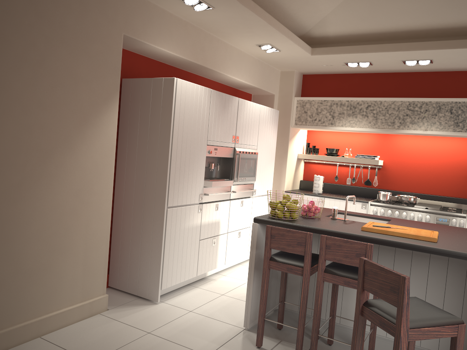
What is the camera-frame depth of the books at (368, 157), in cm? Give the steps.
Edge pixels: (355, 156), (379, 158)
Real size across the view ≈ 40.0 cm
Apparent size = √((379 − 355)² + (158 − 156)²) = 24 px
Focal length ≈ 400 px
Depth = focal length × real size / apparent size = 400 × 40.0 / 24 = 666.7 cm
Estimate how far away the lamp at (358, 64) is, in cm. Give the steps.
Edge pixels: (345, 64), (372, 64)
Real size across the view ≈ 37.7 cm
Apparent size = 372 − 345 = 27 px
Depth = focal length × real size / apparent size = 400 × 37.7 / 27 = 558.5 cm
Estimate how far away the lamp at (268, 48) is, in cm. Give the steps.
Edge pixels: (257, 45), (279, 51)
Real size across the view ≈ 30.3 cm
Apparent size = √((279 − 257)² + (51 − 45)²) = 23 px
Depth = focal length × real size / apparent size = 400 × 30.3 / 23 = 527.0 cm
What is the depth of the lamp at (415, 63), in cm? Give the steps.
Edge pixels: (403, 63), (432, 62)
Real size across the view ≈ 38.8 cm
Apparent size = √((432 − 403)² + (63 − 62)²) = 29 px
Depth = focal length × real size / apparent size = 400 × 38.8 / 29 = 535.2 cm
